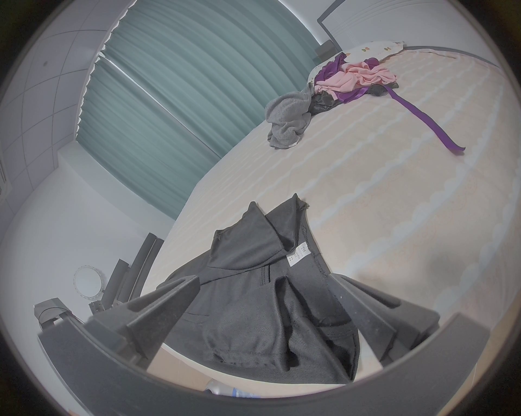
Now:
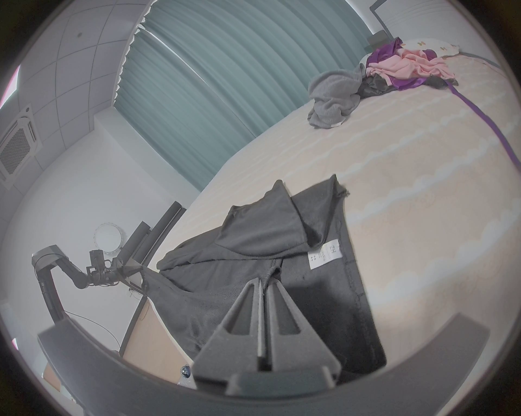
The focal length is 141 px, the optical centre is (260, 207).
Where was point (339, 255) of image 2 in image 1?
[309, 252]
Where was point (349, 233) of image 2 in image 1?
[313, 235]
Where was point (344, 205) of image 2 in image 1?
[306, 215]
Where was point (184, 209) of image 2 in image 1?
[161, 240]
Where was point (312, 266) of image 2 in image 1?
[291, 265]
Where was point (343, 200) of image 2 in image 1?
[305, 211]
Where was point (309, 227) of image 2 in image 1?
[283, 237]
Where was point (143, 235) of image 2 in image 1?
[122, 274]
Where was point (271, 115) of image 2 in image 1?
[232, 134]
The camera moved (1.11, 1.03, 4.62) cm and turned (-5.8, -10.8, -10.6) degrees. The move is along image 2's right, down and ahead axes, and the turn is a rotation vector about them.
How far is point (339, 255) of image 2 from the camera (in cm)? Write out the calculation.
In image 1: (309, 252)
Lens distortion: too large to triangulate
Depth ≈ 10.6 cm
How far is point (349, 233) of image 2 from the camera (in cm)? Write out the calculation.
In image 1: (313, 235)
Lens distortion: too large to triangulate
Depth ≈ 11.6 cm
